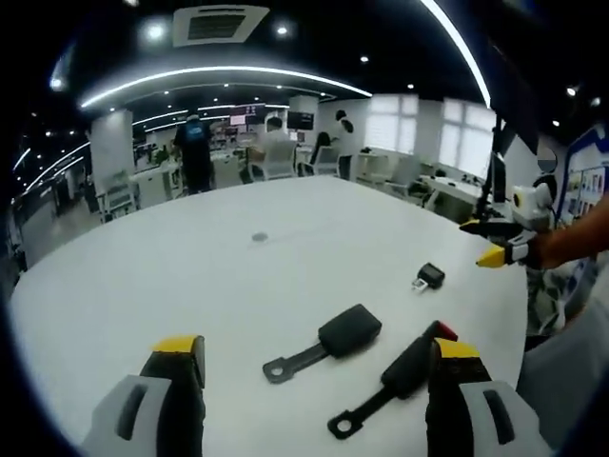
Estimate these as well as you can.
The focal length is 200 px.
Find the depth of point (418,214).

About 0.72 m.

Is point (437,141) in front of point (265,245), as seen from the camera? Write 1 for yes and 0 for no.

0

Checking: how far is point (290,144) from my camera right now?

About 2.58 m.

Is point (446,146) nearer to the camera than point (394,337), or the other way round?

Point (394,337).

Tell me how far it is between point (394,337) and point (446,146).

About 4.97 m.

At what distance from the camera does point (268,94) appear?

About 4.94 m.

